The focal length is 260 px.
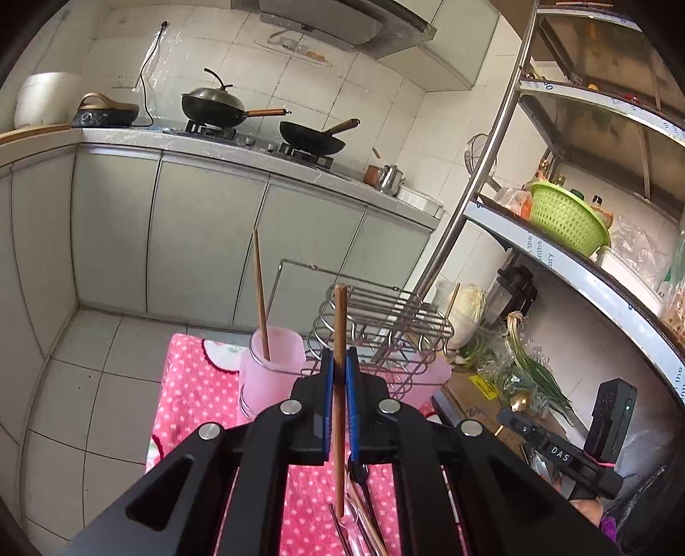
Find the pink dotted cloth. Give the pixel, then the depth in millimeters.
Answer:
[189, 385], 331 millimeters

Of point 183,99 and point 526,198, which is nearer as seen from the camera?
point 526,198

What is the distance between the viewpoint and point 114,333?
78.9 cm

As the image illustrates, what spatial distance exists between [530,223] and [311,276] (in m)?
0.852

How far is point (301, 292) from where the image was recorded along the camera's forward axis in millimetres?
1133

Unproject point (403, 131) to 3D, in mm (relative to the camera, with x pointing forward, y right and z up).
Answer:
(1402, 399, 994)

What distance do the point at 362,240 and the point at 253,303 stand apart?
0.536 m

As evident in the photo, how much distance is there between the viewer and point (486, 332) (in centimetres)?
63.3

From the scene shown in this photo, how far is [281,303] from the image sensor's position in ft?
3.701

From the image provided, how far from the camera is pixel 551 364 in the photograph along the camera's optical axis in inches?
24.35

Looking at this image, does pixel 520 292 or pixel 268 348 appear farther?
pixel 520 292

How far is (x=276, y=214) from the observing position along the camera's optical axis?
903 millimetres

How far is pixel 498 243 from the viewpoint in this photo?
866 mm

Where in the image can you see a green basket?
(565, 218)

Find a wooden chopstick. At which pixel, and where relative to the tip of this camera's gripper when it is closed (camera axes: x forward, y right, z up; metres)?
(341, 325), offset (-0.014, 0.001, 0.019)

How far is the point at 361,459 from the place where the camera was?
67 millimetres

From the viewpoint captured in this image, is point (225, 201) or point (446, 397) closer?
point (446, 397)

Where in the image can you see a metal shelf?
[570, 265]

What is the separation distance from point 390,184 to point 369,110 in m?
0.521

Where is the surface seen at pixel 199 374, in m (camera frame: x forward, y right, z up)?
(0.357, -0.221, -0.133)

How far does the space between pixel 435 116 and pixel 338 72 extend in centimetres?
60.8
